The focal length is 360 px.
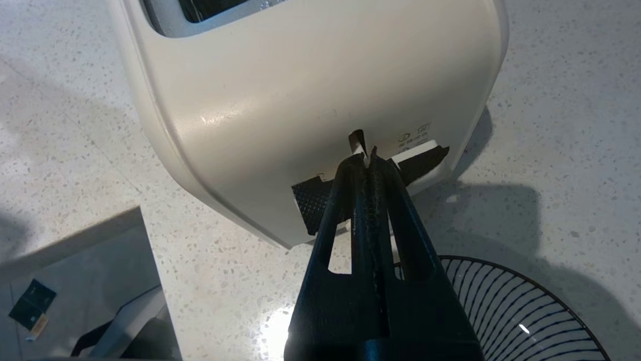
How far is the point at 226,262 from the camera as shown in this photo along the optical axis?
26.4 centimetres

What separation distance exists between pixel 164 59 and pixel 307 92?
46 millimetres

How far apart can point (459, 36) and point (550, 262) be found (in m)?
0.19

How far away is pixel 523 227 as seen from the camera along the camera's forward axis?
242mm

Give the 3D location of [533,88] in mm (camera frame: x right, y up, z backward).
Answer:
(161, 69, -267)

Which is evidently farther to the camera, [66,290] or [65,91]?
[66,290]

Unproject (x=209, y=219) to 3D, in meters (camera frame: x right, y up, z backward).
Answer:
(-0.083, -0.029, -0.274)

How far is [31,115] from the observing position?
32.1 cm

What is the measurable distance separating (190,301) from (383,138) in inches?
7.93

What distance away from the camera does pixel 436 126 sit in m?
0.14

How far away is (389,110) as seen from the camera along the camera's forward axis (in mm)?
117

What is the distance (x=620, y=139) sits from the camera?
0.813 feet

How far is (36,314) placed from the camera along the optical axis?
111.3 centimetres

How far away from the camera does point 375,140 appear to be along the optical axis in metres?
0.13

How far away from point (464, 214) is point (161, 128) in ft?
0.68

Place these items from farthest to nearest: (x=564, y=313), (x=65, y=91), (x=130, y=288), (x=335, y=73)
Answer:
(x=130, y=288) > (x=65, y=91) > (x=564, y=313) > (x=335, y=73)

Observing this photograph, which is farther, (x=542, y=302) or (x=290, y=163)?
(x=542, y=302)

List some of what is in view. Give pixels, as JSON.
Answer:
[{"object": "lever", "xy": [419, 162]}]
